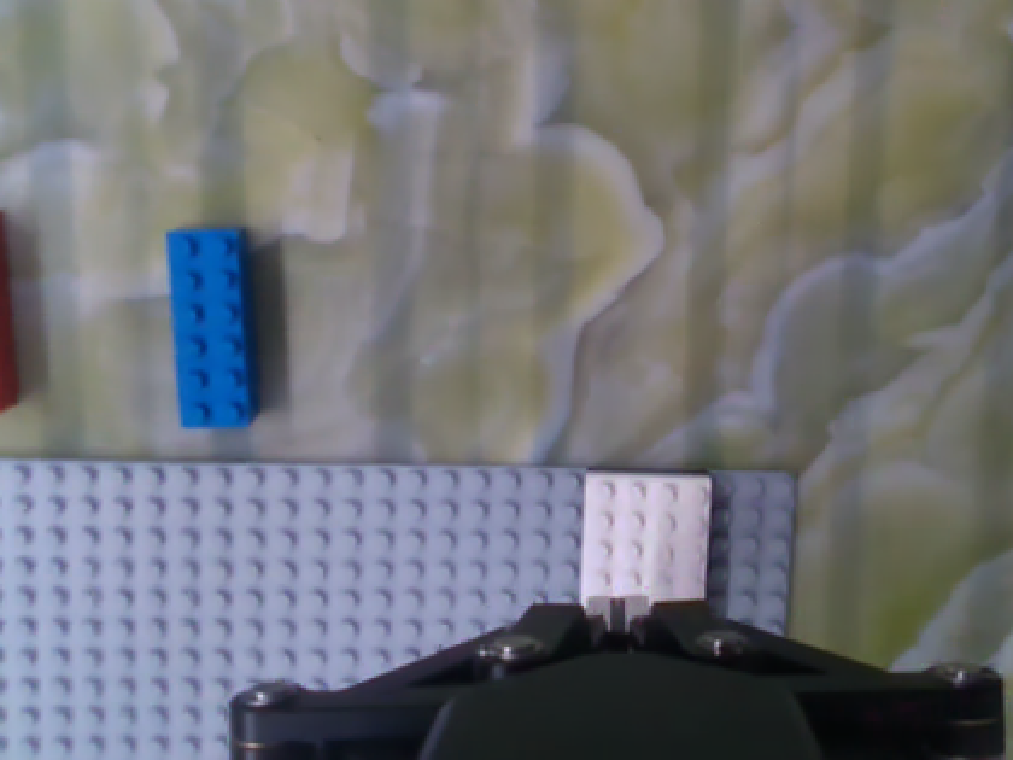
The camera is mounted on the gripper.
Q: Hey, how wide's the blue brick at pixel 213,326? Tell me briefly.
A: Just about 0.018 m.
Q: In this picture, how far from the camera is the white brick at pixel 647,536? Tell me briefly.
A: Roughly 0.279 m.
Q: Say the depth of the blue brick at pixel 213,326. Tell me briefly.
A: Depth: 0.259 m.
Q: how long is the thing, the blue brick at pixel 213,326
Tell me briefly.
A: Probably 0.047 m.
